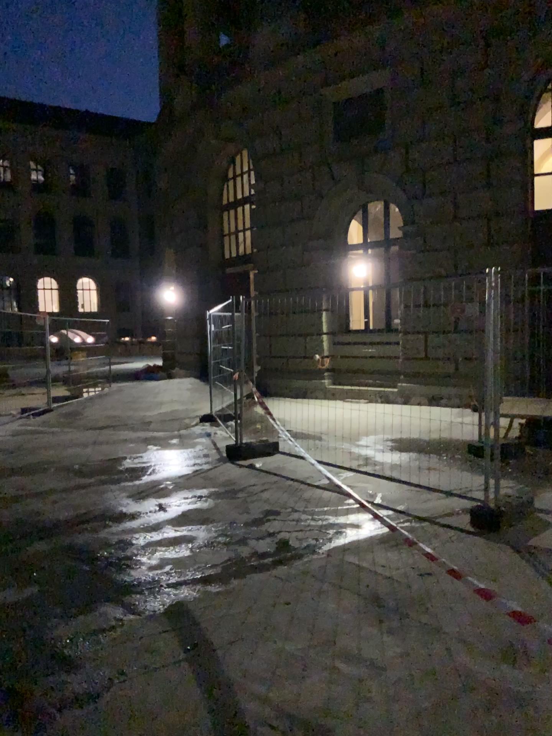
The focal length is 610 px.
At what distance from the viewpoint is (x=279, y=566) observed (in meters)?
3.87

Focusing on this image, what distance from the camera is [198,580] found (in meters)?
3.64

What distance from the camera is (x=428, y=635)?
2.94 metres

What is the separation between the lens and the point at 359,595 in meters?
3.43

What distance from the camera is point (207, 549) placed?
4.18m

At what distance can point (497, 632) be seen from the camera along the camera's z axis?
295cm

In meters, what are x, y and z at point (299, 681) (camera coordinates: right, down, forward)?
(0.10, 1.35, 2.57)

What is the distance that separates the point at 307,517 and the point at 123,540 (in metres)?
1.43

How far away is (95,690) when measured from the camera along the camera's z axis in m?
2.53

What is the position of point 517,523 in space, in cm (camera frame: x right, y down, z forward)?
(179, 121, 452)

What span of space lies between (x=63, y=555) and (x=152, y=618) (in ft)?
3.96

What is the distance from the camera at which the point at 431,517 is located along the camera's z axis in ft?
15.6

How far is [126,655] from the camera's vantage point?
2.79 metres

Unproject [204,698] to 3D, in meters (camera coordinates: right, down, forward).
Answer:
(-0.28, 1.36, 2.47)
